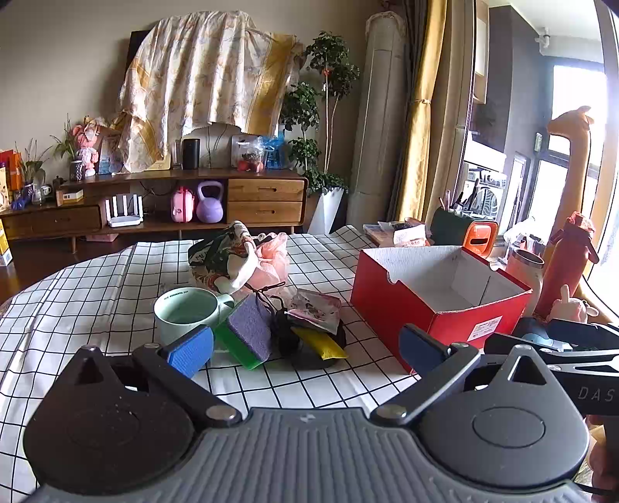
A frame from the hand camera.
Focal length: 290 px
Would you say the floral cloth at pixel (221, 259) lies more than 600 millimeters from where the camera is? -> nope
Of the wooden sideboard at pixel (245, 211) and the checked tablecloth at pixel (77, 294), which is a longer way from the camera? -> the wooden sideboard
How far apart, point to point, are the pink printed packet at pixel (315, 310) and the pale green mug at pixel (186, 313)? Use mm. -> 197 millimeters
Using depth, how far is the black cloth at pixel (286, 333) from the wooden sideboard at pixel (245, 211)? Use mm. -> 1477 millimeters
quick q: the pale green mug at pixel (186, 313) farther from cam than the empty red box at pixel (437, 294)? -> nope
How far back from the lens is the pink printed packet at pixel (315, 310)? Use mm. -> 449 millimeters
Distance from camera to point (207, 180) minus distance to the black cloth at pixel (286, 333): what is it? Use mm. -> 1277 millimeters
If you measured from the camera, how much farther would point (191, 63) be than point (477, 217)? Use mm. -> 699 millimeters
